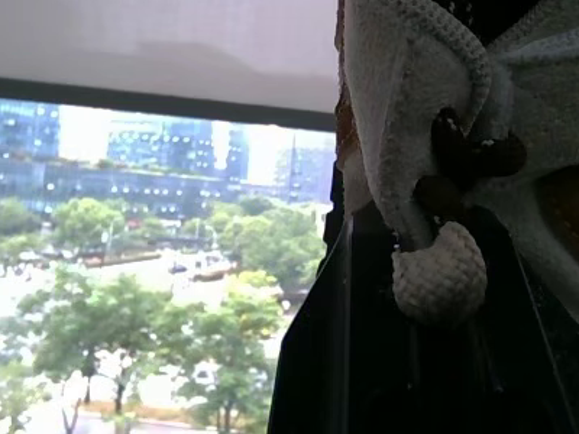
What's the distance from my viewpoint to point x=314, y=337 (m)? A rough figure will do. 0.07 m
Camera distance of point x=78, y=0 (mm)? 740 mm
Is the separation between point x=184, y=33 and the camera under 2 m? yes
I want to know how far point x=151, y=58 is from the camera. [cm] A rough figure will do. 75 cm
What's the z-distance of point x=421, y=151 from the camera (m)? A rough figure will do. 0.07 m
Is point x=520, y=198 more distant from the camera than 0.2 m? no
